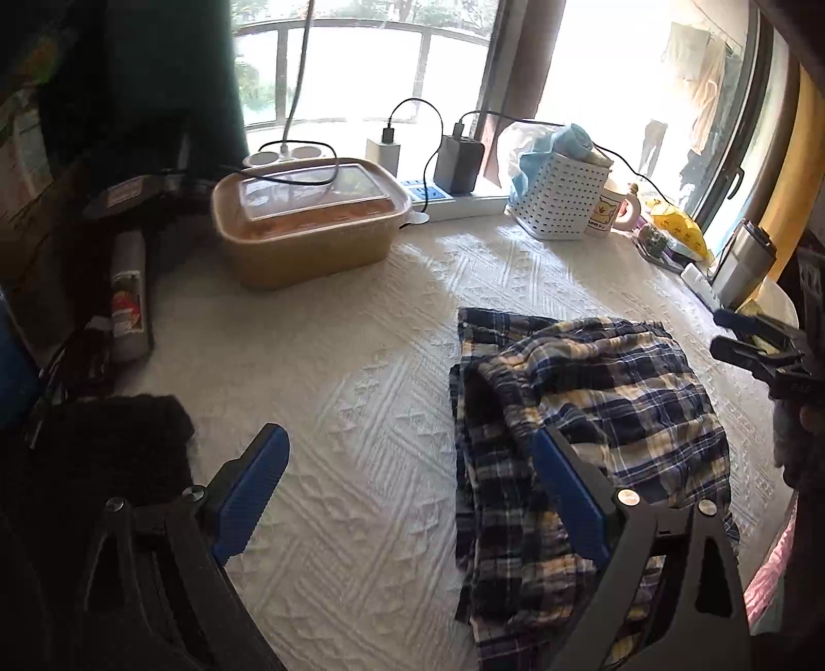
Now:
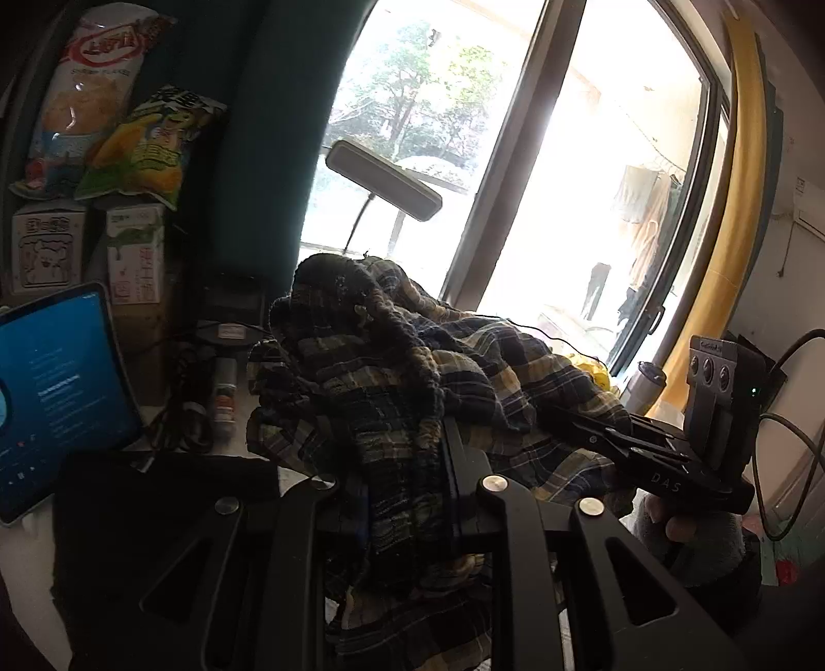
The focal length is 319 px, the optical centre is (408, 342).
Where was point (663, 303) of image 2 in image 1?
[740, 165]
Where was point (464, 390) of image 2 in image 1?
moved
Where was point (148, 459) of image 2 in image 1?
[37, 423]
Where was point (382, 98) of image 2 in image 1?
out of view
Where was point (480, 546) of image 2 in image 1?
on the gripper
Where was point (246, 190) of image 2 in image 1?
[138, 17]
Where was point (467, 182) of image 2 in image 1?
out of view
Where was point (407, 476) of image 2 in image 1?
moved
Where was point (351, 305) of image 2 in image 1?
moved
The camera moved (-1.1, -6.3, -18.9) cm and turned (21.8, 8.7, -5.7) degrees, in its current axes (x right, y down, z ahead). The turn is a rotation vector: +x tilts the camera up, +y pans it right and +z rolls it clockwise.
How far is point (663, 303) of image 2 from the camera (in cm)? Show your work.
Match in image 1: (740, 165)
Lens distortion: too large to triangulate
Depth by eye ≈ 90.1 cm
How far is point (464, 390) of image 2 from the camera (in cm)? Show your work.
Match in image 1: it moved, so can't triangulate
Depth by eye ≈ 11.2 cm
